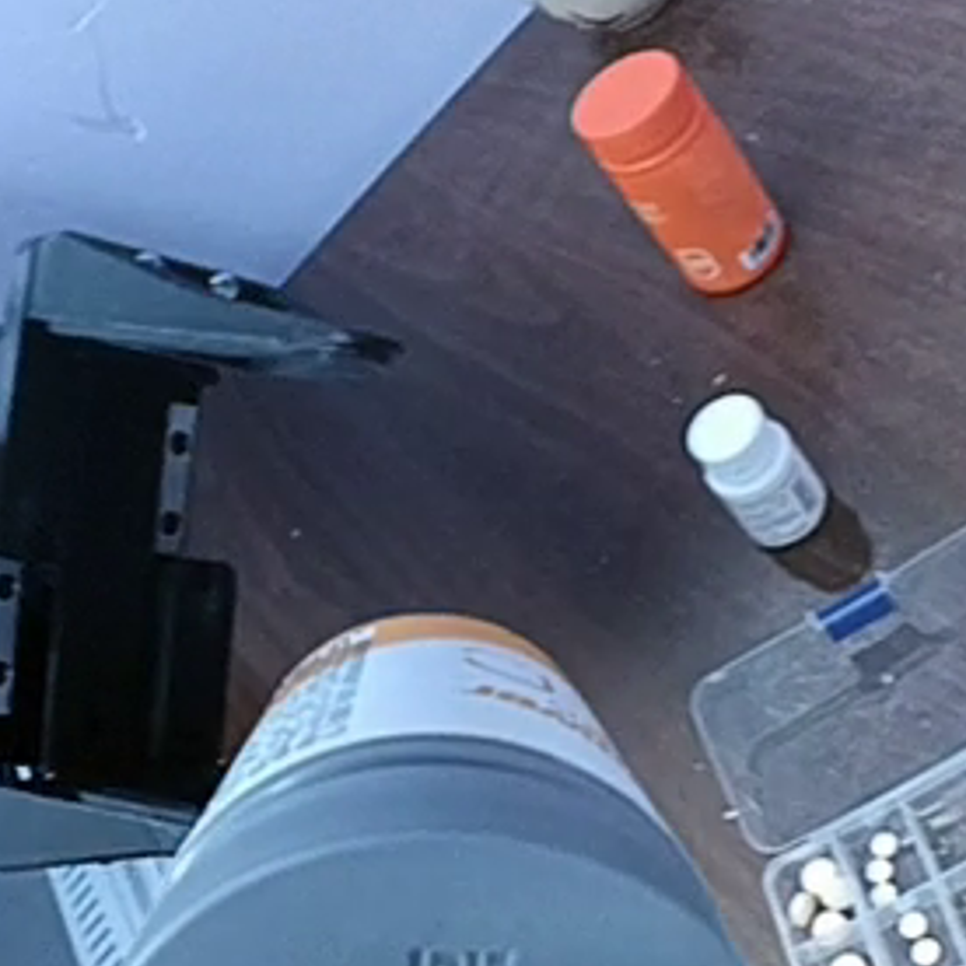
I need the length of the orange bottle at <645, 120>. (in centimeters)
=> 12 centimeters or so.
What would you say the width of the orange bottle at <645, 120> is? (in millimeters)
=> Around 52 millimeters, I'd say.
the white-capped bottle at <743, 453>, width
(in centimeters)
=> 3 centimeters, roughly.
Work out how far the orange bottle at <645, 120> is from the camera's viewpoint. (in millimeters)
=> Maybe 460 millimeters.
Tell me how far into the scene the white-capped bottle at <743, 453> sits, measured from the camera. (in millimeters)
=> Its depth is about 402 millimeters.
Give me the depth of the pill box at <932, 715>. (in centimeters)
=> 36 centimeters.
